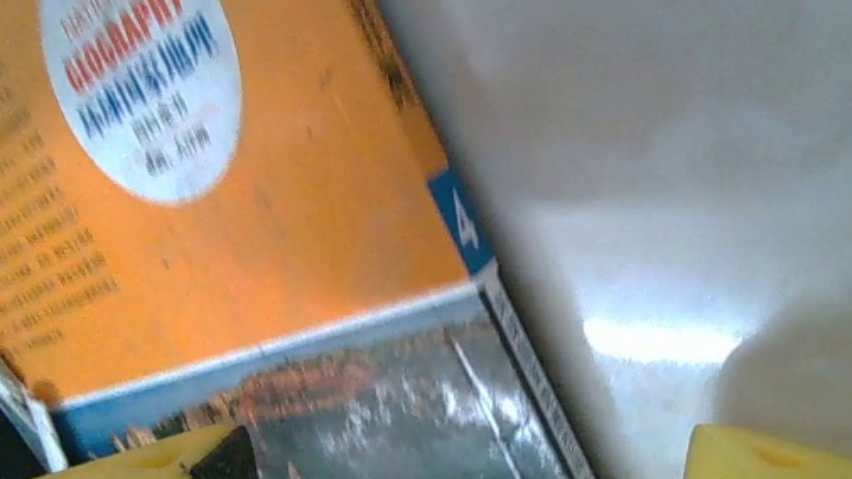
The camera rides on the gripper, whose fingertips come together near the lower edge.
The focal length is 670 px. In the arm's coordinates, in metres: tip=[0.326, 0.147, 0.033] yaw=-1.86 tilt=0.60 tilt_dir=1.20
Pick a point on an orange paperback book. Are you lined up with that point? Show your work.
Orange paperback book: pixel (208, 218)
Going straight down, the gripper lands at: (519, 404)
Error right in the image ≈ -0.059 m
Error up in the image ≈ 0.021 m
Image right, in the arm's axes = (cos(yaw), sin(yaw)) = (cos(-1.86), sin(-1.86)) = (-0.285, -0.958)
Image up, in the arm's axes = (-sin(yaw), cos(yaw)) = (0.958, -0.285)
Move = error right × image right + error up × image up = -0.059 × (-0.285, -0.958) + 0.021 × (0.958, -0.285) = (0.037, 0.051) m
Target = tip + move = (0.326, 0.147) + (0.037, 0.051) = (0.363, 0.198) m
Distance to move = √(0.037² + 0.051²) = 0.063 m
Lined up (within 0.02 m)? 0.063 ≥ 0.02, so no
